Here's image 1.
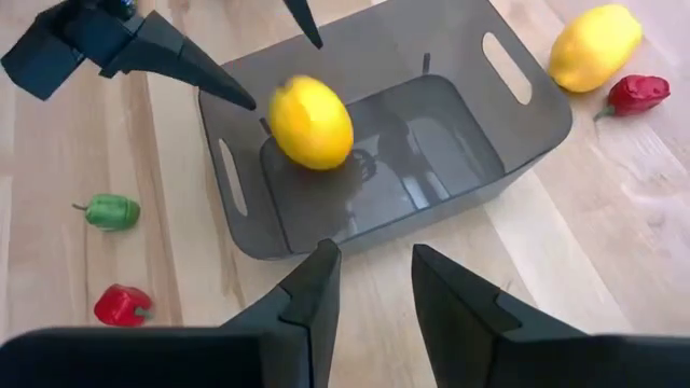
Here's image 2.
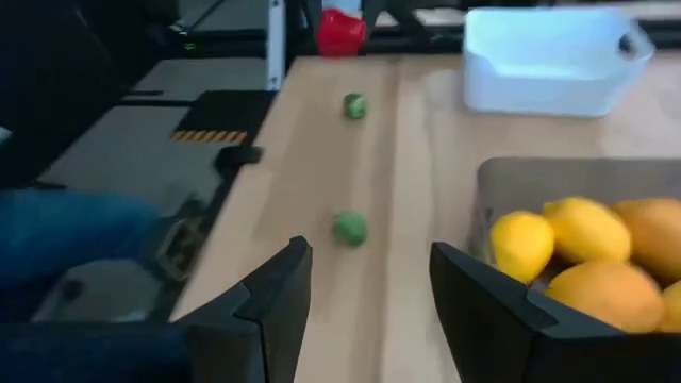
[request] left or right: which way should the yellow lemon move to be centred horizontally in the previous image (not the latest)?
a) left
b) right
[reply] a)
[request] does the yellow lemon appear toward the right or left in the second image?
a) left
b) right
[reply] b)
